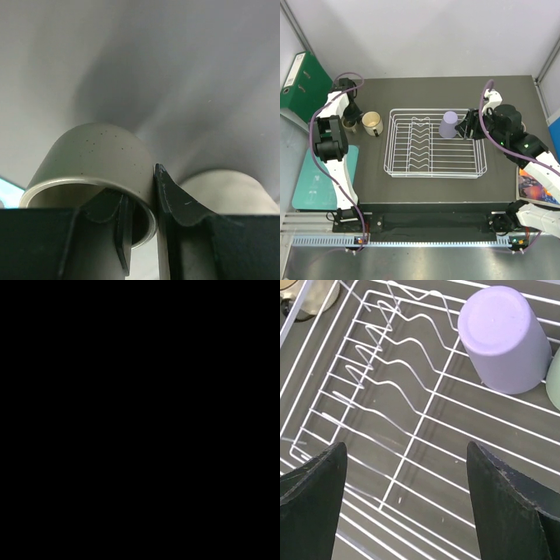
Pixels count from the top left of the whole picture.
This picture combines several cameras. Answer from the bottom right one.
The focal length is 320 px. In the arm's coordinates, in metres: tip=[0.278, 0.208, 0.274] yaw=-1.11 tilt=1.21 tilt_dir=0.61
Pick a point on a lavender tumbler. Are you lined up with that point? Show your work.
Lavender tumbler: pixel (505, 338)
Spot straight below the gripper: (491, 483)
Gap right in the picture ~ 0.041 m
Gap up in the picture ~ 0.103 m
Picture right, in the arm's axes = (cos(yaw), sin(yaw)) = (cos(-1.11), sin(-1.11)) = (0.445, -0.896)
Picture up, in the arm's axes = (-sin(yaw), cos(yaw)) = (0.896, 0.445)
Move = gap right * picture right + gap up * picture up = 0.041 * (0.445, -0.896) + 0.103 * (0.896, 0.445) = (0.111, 0.009) m
Goal = tip + move = (0.278, 0.208) + (0.111, 0.009) = (0.389, 0.217) m
Distance to move = sqrt(0.111**2 + 0.009**2) = 0.111 m
Lined up (within 0.02 m)? 0.111 >= 0.02, so no
